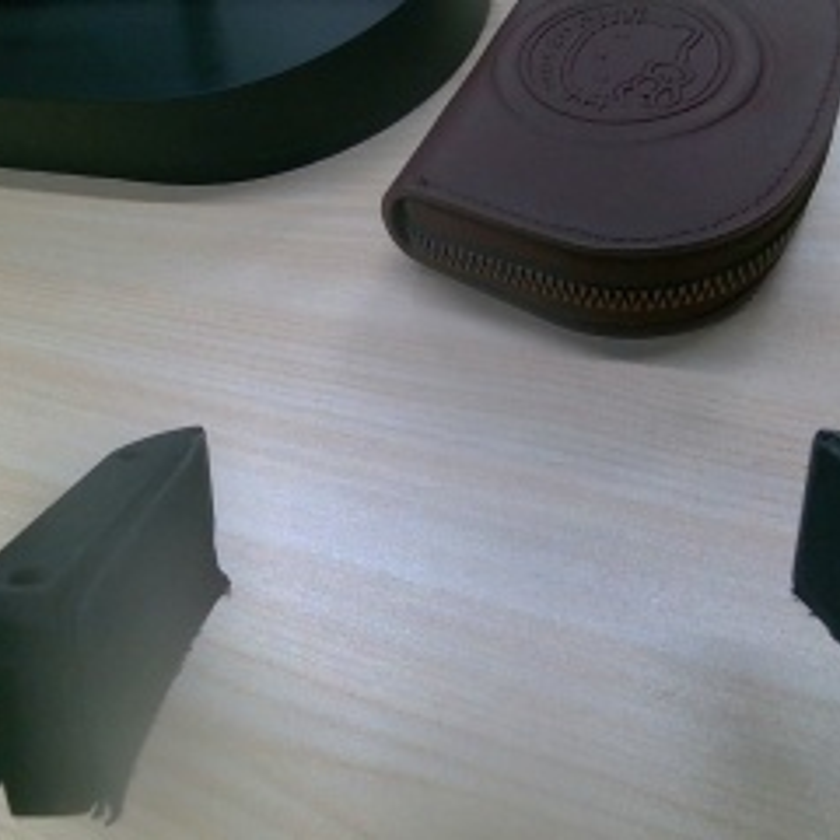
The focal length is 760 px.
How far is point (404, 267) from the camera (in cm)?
19.0
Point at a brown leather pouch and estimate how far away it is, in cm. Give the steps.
Pixel: (600, 190)
Edge pixels: (404, 168), (817, 168)
Apparent size = 817 - 404 = 413 px
Real size: about 8.6 cm
Distance from the camera = focal length * real size / apparent size = 760 * 8.6 / 413 = 15.8 cm
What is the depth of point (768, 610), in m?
0.134
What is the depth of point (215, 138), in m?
0.206
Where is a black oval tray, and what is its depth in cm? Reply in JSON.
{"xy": [124, 110], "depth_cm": 20.3}
